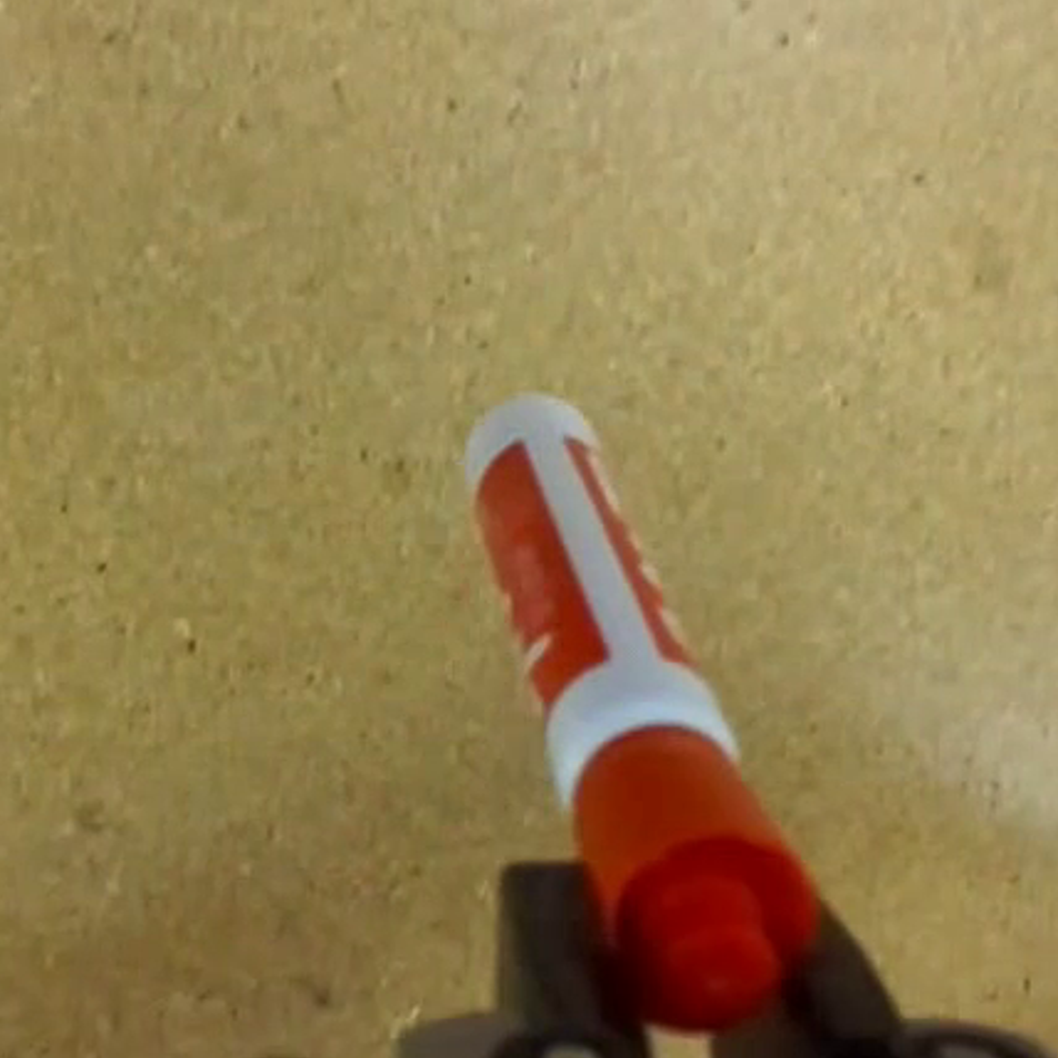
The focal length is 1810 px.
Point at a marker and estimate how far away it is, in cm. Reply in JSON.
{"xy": [703, 888], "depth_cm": 14.8}
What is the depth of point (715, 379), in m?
0.433
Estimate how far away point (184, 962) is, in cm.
44.7
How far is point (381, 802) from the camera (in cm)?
44.7
